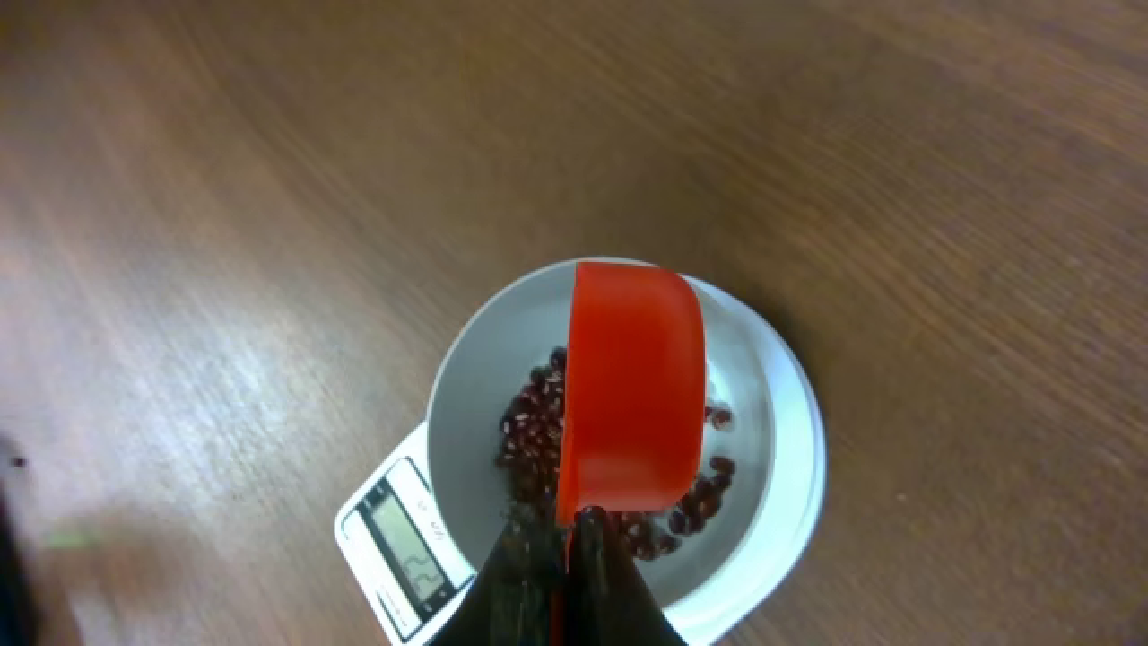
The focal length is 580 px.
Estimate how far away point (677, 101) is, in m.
0.31
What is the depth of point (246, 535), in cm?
32.8
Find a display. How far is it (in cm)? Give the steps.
Position in the image: (408, 548)
Edges: (380, 505), (433, 592)
Size in the image = √((433 − 380)² + (592 − 505)²) = 102 px
Real size ≈ 4.9 cm
Distance = focal length × real size / size in the image = 580 × 4.9 / 102 = 27.9 cm
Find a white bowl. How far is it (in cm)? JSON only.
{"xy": [707, 582], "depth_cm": 16.8}
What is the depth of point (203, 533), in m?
0.34
